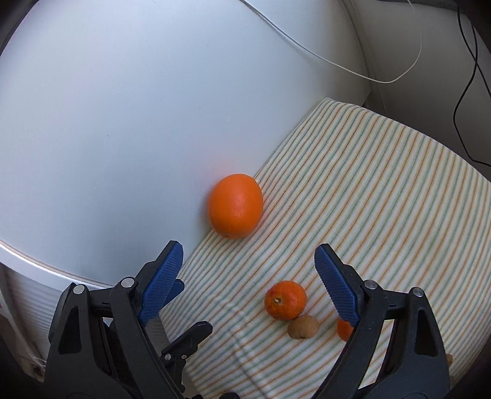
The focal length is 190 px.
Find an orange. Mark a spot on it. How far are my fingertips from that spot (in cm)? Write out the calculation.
Where the fingertips would meet: at (248, 245), depth ≈ 12.9 cm
Orange: at (236, 203), depth ≈ 18.8 cm
Forward = object depth − fingertip depth = 18.8 − 12.9 = 5.9 cm
Right of the fingertips ≈ -1.2 cm
Down from the fingertips ≈ -2.7 cm
Distance = √(forward² + right² + down²) = √(5.9² + (-1.2)² + (-2.7)²) = 6.6 cm
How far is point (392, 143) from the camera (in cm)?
15.4
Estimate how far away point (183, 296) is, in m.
0.234
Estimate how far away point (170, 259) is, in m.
0.092
